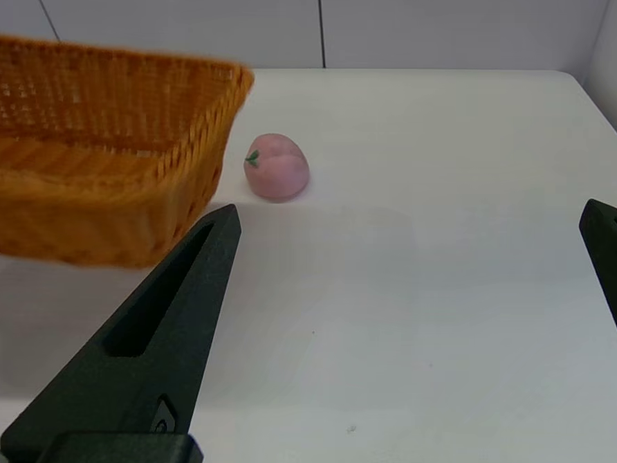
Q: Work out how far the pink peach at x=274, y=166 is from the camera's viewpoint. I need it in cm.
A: 40.3 cm
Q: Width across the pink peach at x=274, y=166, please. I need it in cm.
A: 6.0 cm
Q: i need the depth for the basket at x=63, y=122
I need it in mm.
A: 395 mm
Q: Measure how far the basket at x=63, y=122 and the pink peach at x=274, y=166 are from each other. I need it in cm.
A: 19.0 cm
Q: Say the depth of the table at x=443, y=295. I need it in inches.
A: 13.0 in
